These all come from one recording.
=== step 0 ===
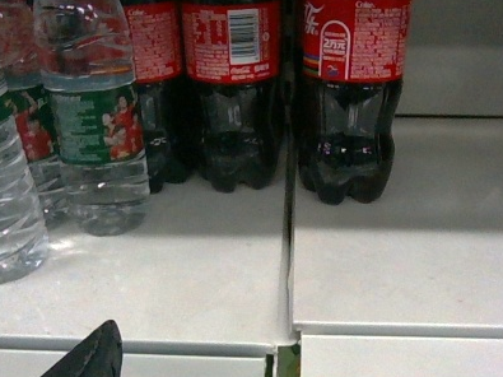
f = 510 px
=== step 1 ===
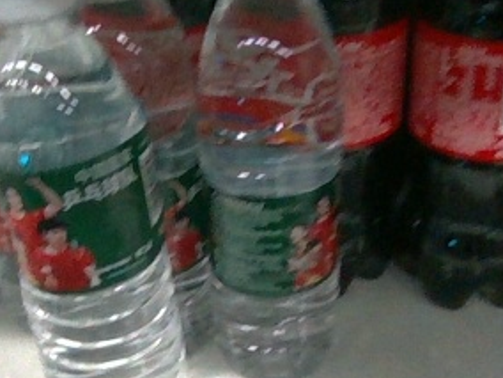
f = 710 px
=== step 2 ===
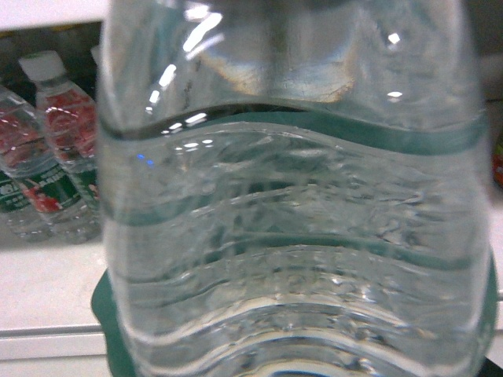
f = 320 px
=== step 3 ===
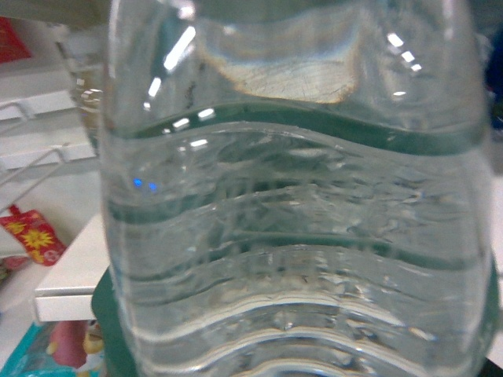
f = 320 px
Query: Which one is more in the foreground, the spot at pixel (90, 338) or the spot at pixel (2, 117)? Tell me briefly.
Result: The spot at pixel (90, 338) is nearer.
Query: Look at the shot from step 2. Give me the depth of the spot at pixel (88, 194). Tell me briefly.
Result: 0.347 metres, roughly.
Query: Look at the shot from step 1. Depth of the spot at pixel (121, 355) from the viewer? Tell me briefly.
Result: Roughly 0.283 metres from the viewpoint.
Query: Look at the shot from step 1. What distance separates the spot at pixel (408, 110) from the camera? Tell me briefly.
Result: Looks like 0.362 metres.
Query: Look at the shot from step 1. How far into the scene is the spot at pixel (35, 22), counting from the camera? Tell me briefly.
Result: Somewhere near 0.239 metres.
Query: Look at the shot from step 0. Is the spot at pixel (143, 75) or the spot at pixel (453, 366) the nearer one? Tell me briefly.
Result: The spot at pixel (453, 366) is closest.
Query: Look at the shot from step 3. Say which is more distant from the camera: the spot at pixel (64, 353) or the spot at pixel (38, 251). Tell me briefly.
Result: Farther: the spot at pixel (38, 251)
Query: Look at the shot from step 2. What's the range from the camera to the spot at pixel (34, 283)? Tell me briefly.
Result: I'd say 0.370 metres.
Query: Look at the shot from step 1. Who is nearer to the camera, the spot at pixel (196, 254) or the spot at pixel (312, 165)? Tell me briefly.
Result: That's the spot at pixel (312, 165).
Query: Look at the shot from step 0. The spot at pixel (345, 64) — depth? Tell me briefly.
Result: It's roughly 0.371 metres from the lens.
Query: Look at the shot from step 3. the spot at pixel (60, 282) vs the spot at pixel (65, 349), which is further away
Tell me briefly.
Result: The spot at pixel (65, 349) is further.
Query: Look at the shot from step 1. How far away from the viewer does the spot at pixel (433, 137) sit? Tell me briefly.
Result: Roughly 0.345 metres.
